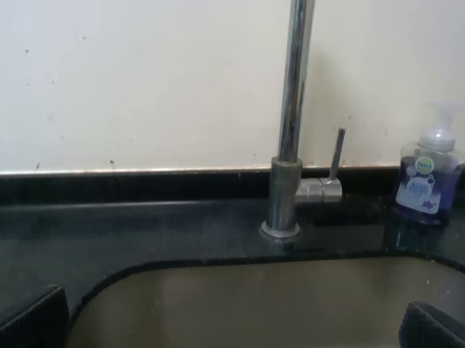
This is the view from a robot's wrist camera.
Along the gripper's pointing direction, the faucet @ <290, 189> lies ahead of the fingertips by 29 centimetres.
From the lens, the soap bottle @ <432, 166> is about 45 centimetres away.
